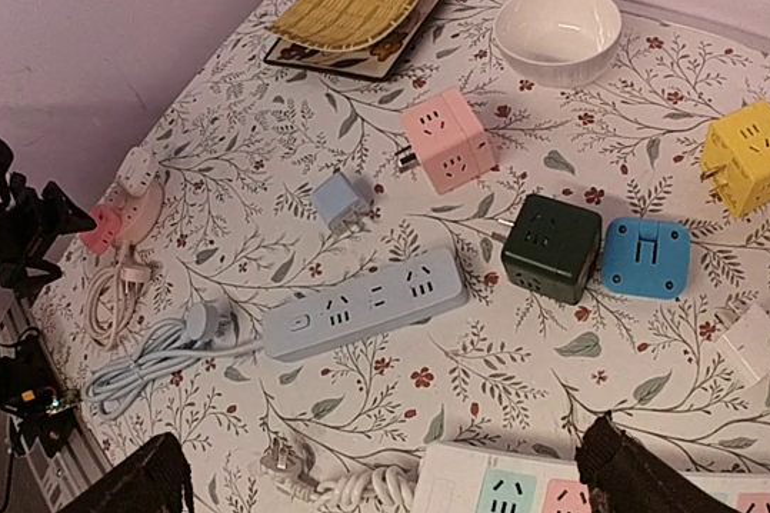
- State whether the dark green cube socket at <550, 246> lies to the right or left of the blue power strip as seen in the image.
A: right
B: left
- A
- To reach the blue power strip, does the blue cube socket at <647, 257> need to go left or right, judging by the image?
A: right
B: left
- B
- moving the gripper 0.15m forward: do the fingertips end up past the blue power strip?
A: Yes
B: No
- B
